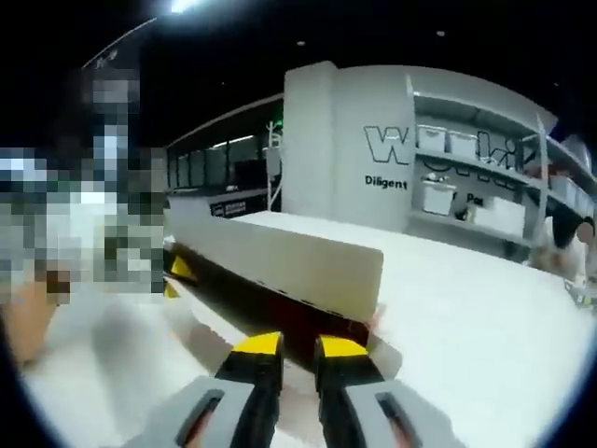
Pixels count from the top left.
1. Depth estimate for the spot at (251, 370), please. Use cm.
6.8
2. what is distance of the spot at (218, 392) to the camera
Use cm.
4.9
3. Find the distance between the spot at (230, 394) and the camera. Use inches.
1.9
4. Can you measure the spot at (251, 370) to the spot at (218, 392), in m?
0.020
